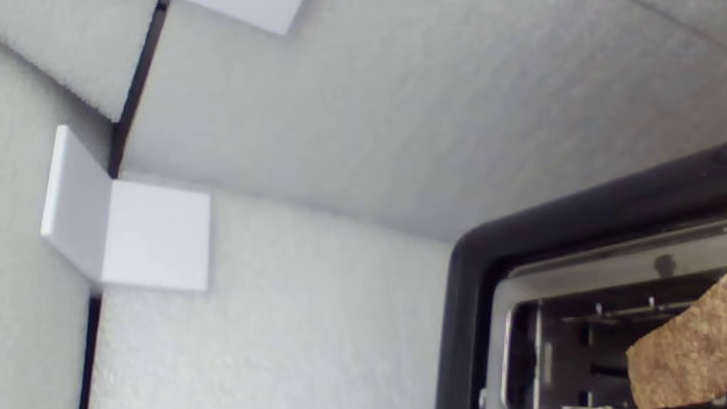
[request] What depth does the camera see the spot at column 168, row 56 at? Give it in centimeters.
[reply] around 43.5 centimeters
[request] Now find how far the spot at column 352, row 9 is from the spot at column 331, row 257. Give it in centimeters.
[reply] around 18.4 centimeters
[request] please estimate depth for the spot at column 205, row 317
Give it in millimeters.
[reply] around 452 millimeters
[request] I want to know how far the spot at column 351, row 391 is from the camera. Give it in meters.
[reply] around 0.474 meters
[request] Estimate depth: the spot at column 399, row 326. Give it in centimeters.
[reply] around 52.5 centimeters
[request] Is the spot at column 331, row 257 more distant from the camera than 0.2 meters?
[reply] yes
